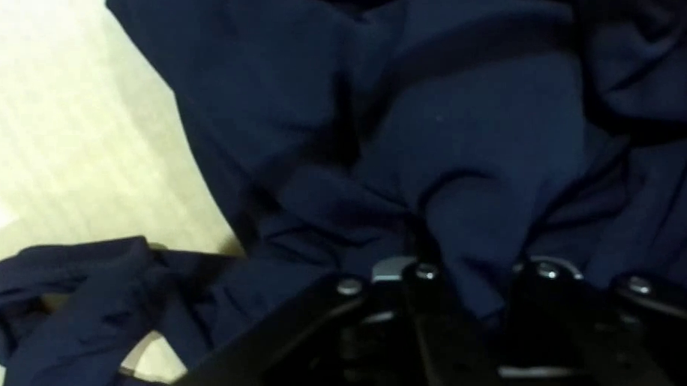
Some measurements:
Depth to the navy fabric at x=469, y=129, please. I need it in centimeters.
14.4cm

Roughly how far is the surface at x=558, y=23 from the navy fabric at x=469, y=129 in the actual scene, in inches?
1.7in

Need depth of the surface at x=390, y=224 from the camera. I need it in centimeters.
15.6cm

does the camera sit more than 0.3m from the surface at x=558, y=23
no

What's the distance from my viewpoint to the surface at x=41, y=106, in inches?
7.0in

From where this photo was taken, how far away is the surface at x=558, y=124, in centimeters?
14.6cm

